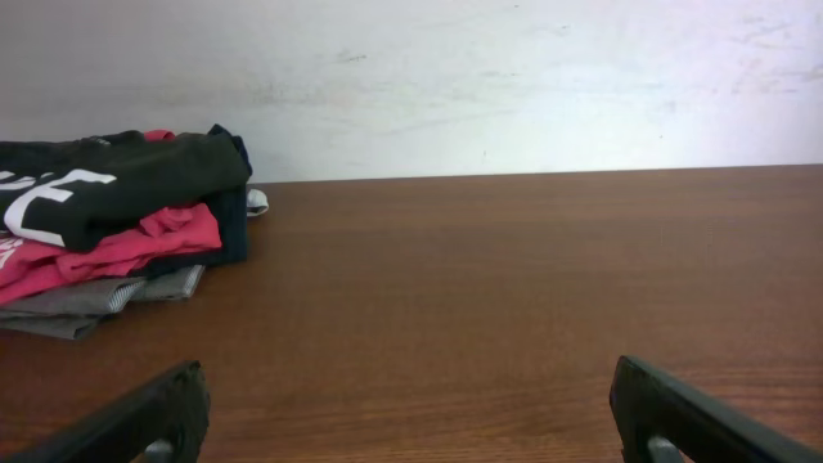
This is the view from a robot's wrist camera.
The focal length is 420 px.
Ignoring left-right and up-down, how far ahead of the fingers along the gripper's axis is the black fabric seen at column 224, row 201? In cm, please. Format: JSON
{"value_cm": 34.4}
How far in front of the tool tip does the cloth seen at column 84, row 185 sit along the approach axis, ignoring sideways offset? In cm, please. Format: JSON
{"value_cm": 25.2}
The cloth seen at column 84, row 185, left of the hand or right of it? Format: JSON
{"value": "left"}
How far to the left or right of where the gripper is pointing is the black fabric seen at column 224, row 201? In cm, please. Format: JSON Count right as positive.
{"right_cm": -20.3}
